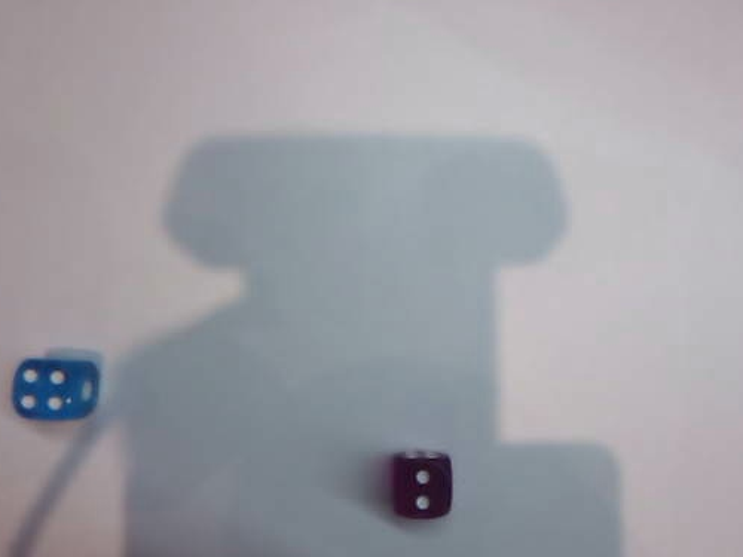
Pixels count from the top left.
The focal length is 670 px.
Would the purple dice at pixel (421, 473) have to move leftward in the image to sit directly above or below the die at pixel (54, 388)?
=> Yes
Seen from the camera, which direction should I sweep my arm to get from the die at pixel (54, 388) over to the purple dice at pixel (421, 473): right or left?
=> Right
Cropping in from just one edge, from which edge, top or bottom, would the purple dice at pixel (421, 473) survive longer than the die at pixel (54, 388)?
=> Top
